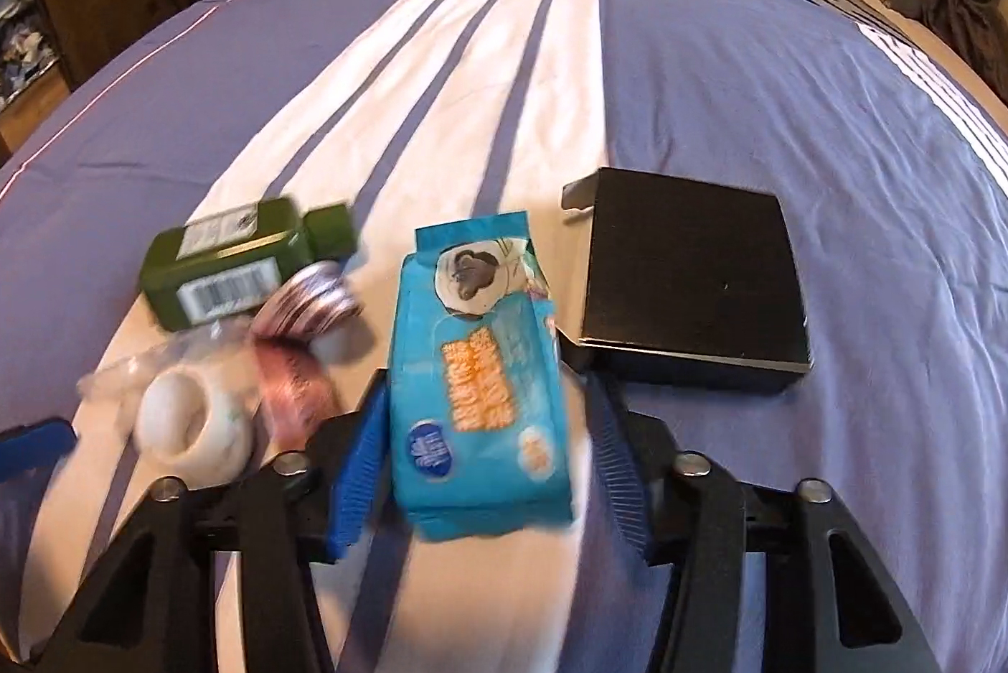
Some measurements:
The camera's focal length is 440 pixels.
With pixel x increasing to the right, is the image centre's x minus the black box @ column 694, row 296's x-coordinate positive or negative?
A: positive
B: negative
Answer: B
In a swap of the blue snack wrapper and the white tape roll, is the white tape roll's trip across the image toward the right or left?
A: right
B: left
Answer: A
With col = int(2 * x / width), which index would the white tape roll get, column 0 or column 1?
A: column 1
B: column 0
Answer: B
Standing equally far from each, which of the black box @ column 694, row 296 or the white tape roll would call for the shorter focal length to fill the shot?
A: the black box
B: the white tape roll
Answer: A
